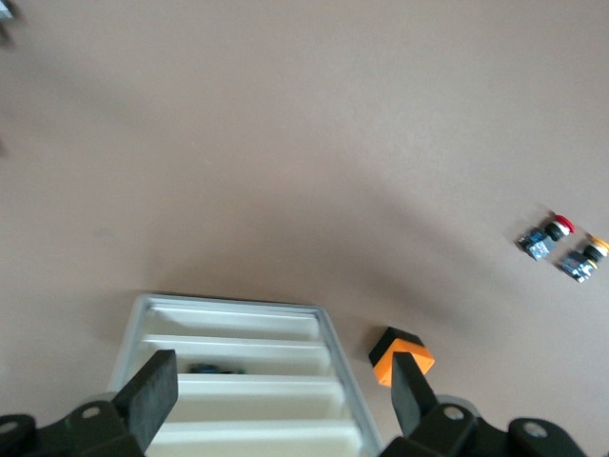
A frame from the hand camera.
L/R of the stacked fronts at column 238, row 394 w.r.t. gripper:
Left.
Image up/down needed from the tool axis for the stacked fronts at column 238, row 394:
Down.
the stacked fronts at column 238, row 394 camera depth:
44 centimetres.
